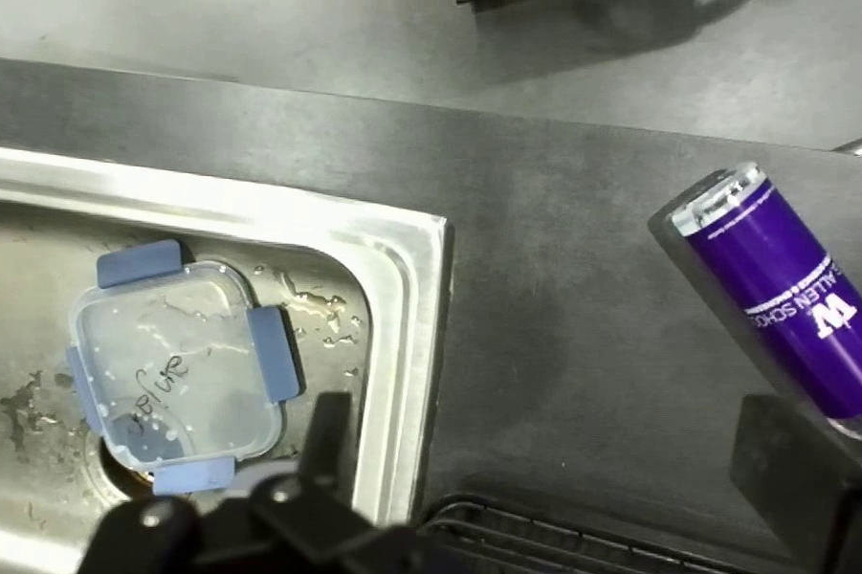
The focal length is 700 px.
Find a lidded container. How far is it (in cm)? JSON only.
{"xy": [177, 362], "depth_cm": 59.5}
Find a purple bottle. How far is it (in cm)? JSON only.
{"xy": [804, 299], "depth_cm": 34.0}
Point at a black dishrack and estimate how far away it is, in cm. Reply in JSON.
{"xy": [569, 532], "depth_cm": 38.8}
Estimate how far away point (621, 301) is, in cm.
40.2
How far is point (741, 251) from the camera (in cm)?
34.4
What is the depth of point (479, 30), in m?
1.175
